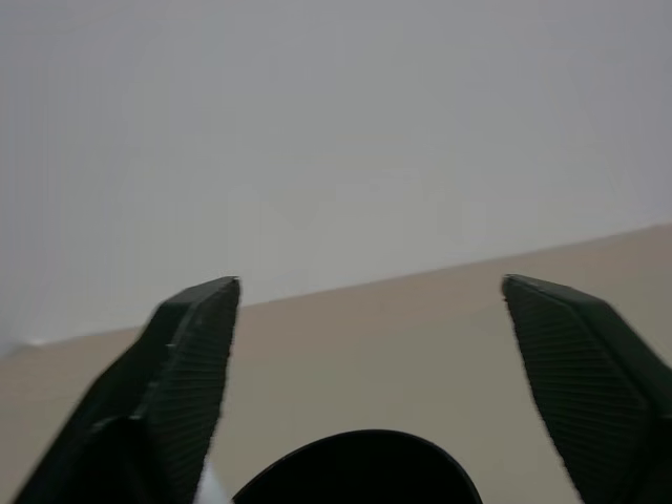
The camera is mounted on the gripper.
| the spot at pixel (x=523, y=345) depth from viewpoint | 9 centimeters |
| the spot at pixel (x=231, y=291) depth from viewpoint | 9 centimeters |
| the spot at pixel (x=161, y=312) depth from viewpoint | 7 centimeters |
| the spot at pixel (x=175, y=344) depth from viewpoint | 7 centimeters |
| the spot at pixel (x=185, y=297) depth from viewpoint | 8 centimeters |
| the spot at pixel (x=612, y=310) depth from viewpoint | 7 centimeters |
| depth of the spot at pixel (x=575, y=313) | 7 centimeters |
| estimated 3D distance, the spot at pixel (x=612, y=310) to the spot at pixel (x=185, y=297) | 8 centimeters |
